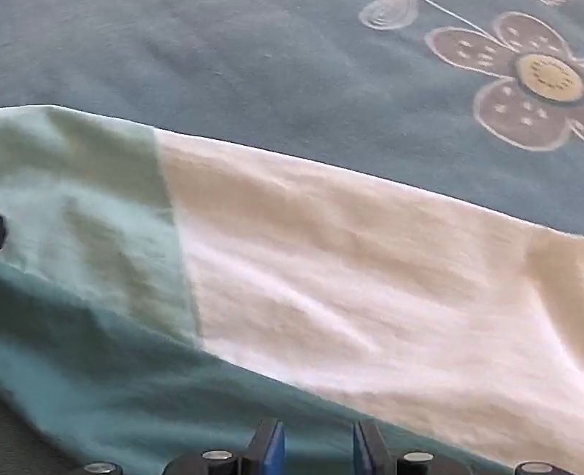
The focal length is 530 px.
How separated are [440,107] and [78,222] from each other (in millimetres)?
193

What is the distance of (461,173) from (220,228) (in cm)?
12.4

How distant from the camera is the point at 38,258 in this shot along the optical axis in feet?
0.64

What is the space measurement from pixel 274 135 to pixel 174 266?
111mm

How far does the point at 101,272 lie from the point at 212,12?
238 mm

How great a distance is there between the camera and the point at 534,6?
0.35 metres

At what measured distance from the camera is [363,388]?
6.22 inches

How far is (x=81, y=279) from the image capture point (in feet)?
0.61

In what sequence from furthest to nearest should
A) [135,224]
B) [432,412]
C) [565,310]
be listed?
[135,224], [565,310], [432,412]

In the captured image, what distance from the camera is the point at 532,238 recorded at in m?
0.19

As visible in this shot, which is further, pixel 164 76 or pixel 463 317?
pixel 164 76

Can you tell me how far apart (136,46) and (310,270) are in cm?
23.7

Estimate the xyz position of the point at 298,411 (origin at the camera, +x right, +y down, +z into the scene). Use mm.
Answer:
(1, 49, 147)

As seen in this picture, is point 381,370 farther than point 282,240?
No

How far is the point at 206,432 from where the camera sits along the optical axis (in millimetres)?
152

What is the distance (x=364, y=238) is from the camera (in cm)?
19.3

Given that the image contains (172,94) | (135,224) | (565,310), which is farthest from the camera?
(172,94)

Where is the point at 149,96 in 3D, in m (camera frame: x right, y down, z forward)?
(-0.083, -0.084, 0.303)

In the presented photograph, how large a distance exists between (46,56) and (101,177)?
204 millimetres

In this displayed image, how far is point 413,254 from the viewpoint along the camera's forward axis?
18.8 centimetres

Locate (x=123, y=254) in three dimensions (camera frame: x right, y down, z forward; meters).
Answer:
(-0.062, 0.005, 0.193)

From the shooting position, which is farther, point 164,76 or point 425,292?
point 164,76

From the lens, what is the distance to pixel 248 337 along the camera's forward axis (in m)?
0.17
